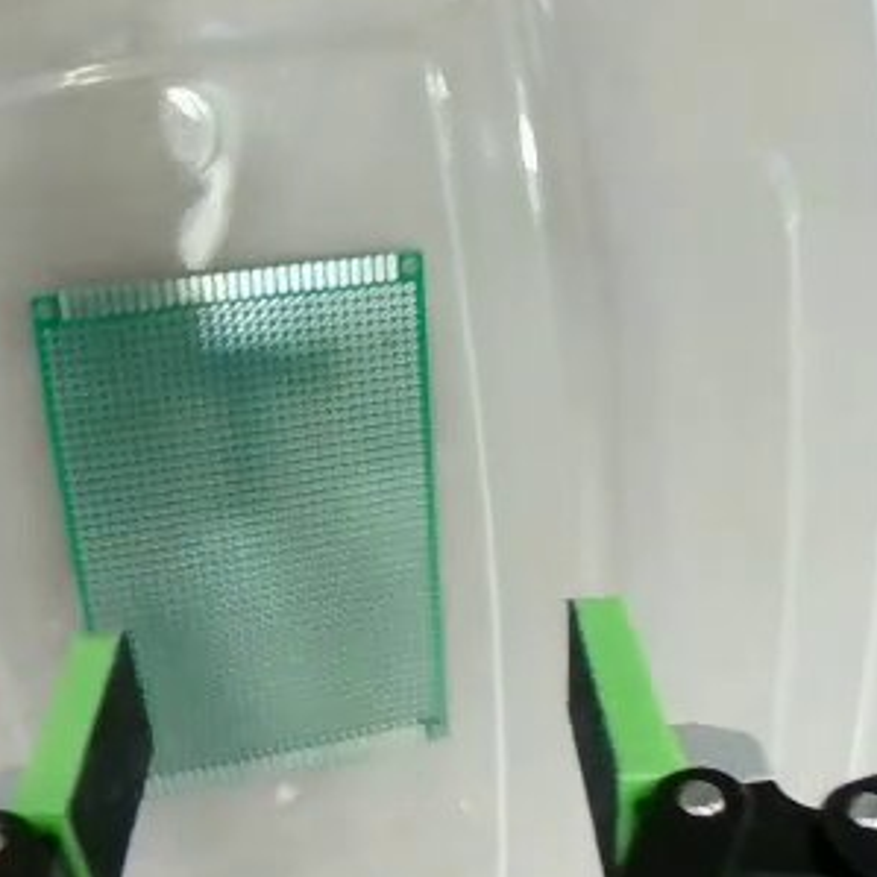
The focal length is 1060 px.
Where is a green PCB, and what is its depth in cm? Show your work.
Position in the image: (241, 415)
Endpoints: (71, 543), (432, 495)
Size in the image = √((432 - 71)² + (543 - 495)²) = 364 px
Physical size ≈ 8.1 cm
Distance = focal length · physical size / size in the image = 1060 · 8.1 / 364 = 23.6 cm
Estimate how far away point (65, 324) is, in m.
0.208
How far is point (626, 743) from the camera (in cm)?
11.0
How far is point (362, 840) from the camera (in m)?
0.263
